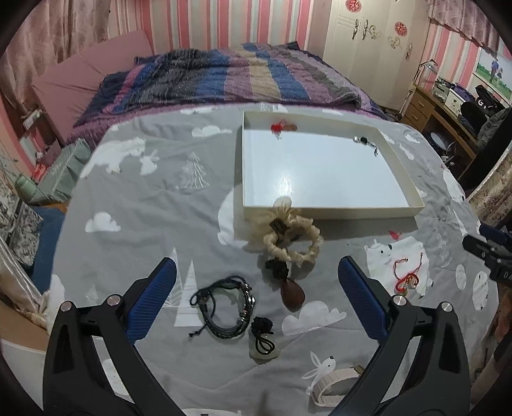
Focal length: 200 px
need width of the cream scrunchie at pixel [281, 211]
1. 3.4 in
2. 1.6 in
1. 3.4 in
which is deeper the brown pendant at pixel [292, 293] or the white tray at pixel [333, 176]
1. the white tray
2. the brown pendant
1. the white tray
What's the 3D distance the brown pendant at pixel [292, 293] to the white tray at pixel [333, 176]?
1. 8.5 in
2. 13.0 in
1. 8.5 in
